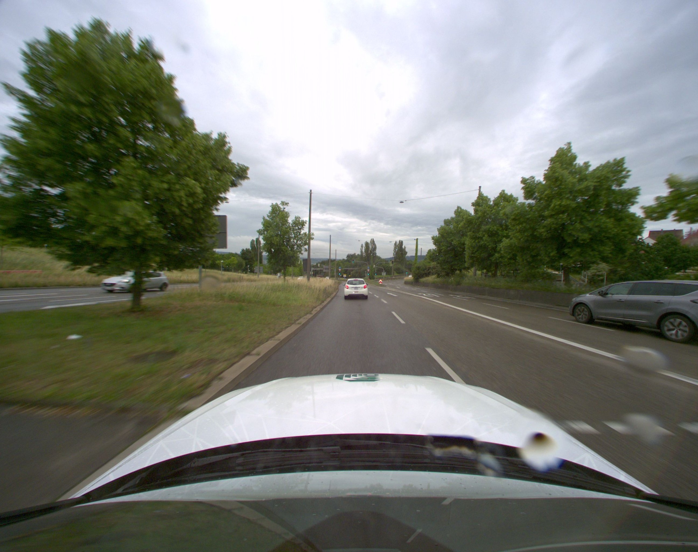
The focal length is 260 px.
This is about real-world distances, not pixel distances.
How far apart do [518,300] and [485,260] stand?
7.77 meters

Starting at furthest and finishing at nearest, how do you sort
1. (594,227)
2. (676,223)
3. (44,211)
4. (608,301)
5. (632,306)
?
(594,227), (676,223), (608,301), (632,306), (44,211)

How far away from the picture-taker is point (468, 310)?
12582 mm

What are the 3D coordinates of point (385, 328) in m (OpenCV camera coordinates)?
(0.94, 1.57, 7.76)

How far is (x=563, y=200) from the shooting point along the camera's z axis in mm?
14486

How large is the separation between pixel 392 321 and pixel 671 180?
1089 cm

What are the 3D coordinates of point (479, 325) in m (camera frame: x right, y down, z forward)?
(3.96, 1.58, 8.24)

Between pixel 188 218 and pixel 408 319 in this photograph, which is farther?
pixel 408 319

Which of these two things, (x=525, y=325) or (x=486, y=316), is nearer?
(x=525, y=325)

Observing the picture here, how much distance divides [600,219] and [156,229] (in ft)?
66.3

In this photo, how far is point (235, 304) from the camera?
11312 mm

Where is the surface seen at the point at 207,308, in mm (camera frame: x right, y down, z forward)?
(-5480, 1266, 9793)

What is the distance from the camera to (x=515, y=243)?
750 inches

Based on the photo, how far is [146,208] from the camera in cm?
691

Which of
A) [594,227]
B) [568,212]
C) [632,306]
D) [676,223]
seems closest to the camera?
[632,306]

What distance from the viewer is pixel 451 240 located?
34.1 metres

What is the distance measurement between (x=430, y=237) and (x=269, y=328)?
3356cm

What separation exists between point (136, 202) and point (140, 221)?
0.42 m

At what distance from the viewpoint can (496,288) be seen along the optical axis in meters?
23.2

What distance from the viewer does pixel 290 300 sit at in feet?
44.4

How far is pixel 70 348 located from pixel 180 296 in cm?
882

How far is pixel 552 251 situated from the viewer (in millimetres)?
16022
